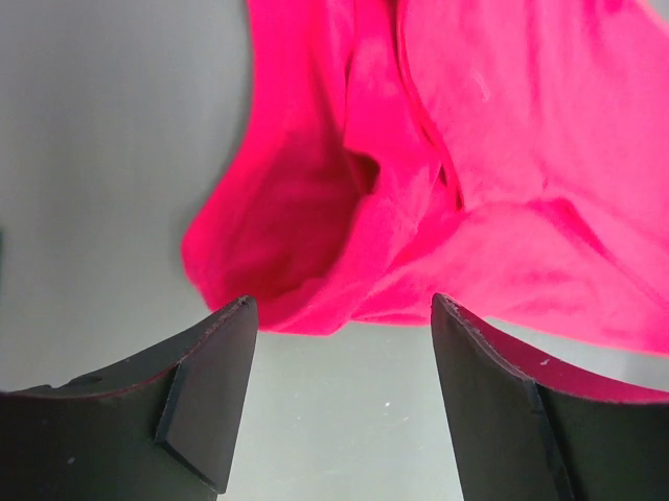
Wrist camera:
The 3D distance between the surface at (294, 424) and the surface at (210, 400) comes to 159 mm.
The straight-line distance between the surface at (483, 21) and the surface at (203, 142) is 194 mm.
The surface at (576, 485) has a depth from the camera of 60 mm.
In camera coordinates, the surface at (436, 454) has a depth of 300 mm.
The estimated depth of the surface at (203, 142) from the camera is 197 mm.
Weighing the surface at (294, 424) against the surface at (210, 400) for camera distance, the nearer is the surface at (210, 400).
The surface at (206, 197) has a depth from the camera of 201 mm.
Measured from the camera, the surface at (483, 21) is 259 mm away.
